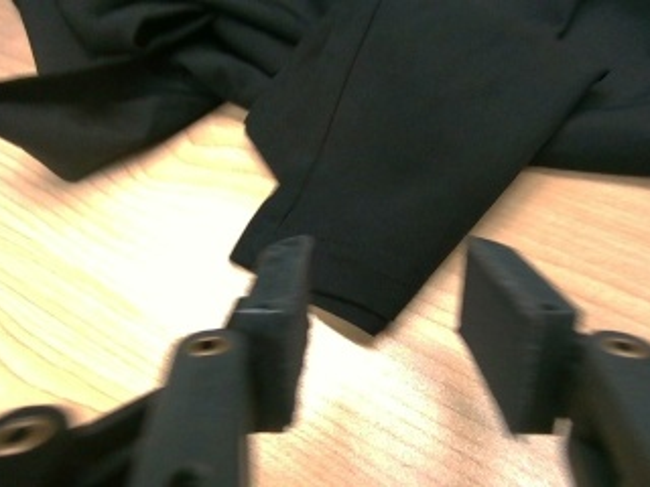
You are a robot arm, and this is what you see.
The surface at (165,256) sits 6.8 inches from the camera.
Subtracting the depth of the surface at (45,307) from that of the surface at (212,80) gives 1.5 inches.
Looking through the camera, the surface at (640,47) is about 7.5 inches away.
The surface at (66,61) appears at a camera distance of 9.7 inches.
In the real scene, the surface at (640,47) and the surface at (163,272) are separated by 8.9 inches, point to point.
The distance from the camera to the surface at (27,220) comes out to 7.6 inches.
Measured from the camera, the surface at (163,272) is 6.6 inches away.
